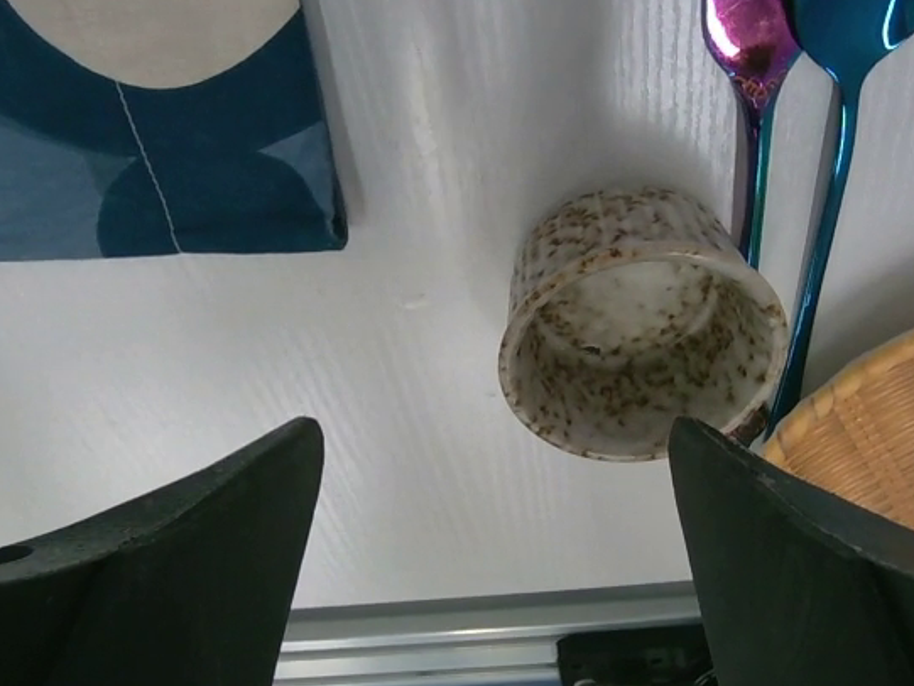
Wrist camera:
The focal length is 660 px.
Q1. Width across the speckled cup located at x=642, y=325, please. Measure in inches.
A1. Somewhere near 3in.

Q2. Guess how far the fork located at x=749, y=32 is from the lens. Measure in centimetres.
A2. Around 15cm.

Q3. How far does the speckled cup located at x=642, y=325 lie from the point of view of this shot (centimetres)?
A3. The camera is 20cm from the speckled cup located at x=642, y=325.

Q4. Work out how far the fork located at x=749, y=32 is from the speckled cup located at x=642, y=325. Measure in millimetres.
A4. Close to 84mm.

